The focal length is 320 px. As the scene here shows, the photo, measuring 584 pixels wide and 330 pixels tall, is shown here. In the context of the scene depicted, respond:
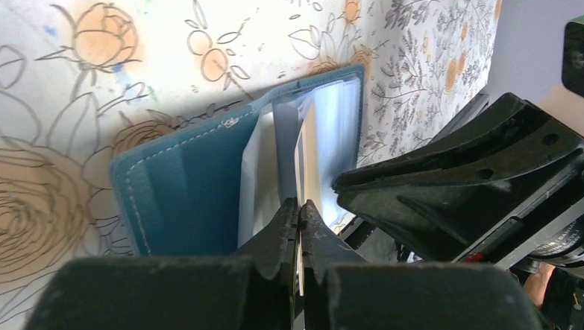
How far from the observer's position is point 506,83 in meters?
0.565

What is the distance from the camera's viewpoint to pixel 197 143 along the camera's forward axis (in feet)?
0.378

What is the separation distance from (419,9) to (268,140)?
202 millimetres

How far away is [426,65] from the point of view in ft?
0.990

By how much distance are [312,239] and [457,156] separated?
0.134 meters

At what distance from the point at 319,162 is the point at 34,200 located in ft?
0.410

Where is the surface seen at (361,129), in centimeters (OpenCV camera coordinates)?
(4.7, -2.4, 21.7)

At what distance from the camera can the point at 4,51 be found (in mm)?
80

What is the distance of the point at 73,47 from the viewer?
0.295 ft

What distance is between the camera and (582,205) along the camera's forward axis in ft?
0.497

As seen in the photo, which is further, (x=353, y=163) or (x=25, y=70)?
(x=353, y=163)

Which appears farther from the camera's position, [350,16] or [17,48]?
[350,16]

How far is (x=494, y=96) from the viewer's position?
0.587 metres

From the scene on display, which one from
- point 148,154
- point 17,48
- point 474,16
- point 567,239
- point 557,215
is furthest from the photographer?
point 474,16

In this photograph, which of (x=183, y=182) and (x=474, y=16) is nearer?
(x=183, y=182)

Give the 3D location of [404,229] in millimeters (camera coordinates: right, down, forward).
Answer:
(68, 39, 192)

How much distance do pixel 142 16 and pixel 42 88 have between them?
0.036 meters

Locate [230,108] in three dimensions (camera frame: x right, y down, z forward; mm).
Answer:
(-26, -24, 137)

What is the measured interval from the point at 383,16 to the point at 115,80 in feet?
0.598

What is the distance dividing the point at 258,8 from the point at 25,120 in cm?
9.2

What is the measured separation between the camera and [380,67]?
232 millimetres

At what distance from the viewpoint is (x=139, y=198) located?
0.102 meters

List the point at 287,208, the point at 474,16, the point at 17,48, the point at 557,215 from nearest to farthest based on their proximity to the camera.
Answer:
the point at 17,48 < the point at 287,208 < the point at 557,215 < the point at 474,16
